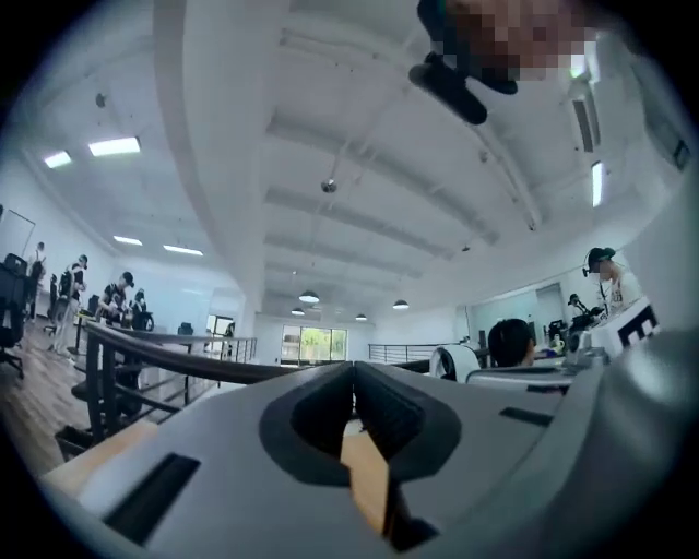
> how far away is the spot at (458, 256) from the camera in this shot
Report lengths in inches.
about 185.2 in
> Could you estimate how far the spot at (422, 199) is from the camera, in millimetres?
about 2709 mm
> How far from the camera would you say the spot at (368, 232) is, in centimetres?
about 403.1 cm
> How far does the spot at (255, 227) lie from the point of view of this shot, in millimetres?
about 3180 mm
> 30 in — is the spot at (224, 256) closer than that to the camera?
nope
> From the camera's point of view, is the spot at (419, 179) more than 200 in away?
nope
